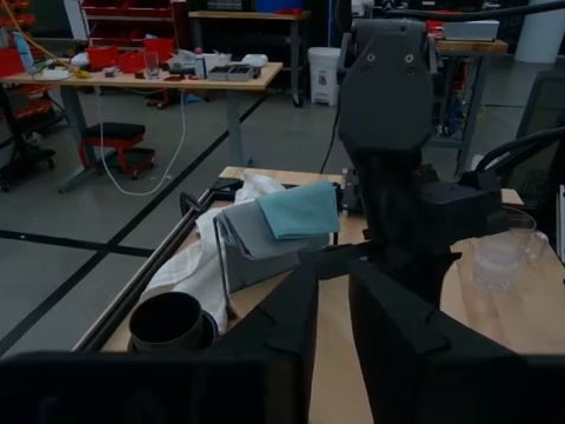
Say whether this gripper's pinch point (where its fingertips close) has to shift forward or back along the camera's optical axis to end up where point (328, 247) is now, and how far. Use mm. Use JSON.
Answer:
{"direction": "forward", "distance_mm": 188}

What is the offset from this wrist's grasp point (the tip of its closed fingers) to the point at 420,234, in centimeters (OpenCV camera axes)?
(9.2, -0.2, 18.5)

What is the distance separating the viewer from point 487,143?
3.45 meters

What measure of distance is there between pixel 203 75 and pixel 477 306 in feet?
8.24

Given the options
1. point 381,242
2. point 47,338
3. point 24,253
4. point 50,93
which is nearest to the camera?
point 381,242

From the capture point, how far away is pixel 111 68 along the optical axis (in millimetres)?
2849

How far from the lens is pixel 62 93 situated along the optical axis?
10.259 ft

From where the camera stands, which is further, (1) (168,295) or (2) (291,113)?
(2) (291,113)

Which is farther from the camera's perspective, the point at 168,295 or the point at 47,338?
the point at 47,338

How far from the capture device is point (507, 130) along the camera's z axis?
3.77 metres

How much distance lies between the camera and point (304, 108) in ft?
16.72

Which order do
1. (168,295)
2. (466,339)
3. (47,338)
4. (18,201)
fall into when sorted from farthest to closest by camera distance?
(18,201) > (47,338) > (168,295) > (466,339)

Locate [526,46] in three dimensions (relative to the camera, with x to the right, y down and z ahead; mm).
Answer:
(3488, -2363, 5195)

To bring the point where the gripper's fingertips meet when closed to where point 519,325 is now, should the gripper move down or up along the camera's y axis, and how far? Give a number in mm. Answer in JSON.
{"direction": "down", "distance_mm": 156}

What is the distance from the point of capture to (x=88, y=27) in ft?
19.12

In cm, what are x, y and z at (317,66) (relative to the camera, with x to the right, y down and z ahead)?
(46.4, -191.7, 500.5)

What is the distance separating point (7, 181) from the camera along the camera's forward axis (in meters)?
3.23

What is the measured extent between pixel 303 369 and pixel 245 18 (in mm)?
6066

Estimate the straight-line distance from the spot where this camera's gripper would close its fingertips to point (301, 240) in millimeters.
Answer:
431

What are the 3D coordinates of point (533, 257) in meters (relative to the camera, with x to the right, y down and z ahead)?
(0.487, 0.088, 0.703)

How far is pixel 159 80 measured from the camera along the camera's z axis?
2619 mm

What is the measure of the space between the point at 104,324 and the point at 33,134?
12.225 feet

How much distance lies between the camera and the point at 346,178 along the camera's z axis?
0.95 meters

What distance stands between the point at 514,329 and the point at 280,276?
37.1 cm

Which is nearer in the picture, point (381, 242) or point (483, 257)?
point (381, 242)

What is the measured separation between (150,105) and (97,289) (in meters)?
3.74

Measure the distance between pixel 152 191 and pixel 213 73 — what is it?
1089 mm
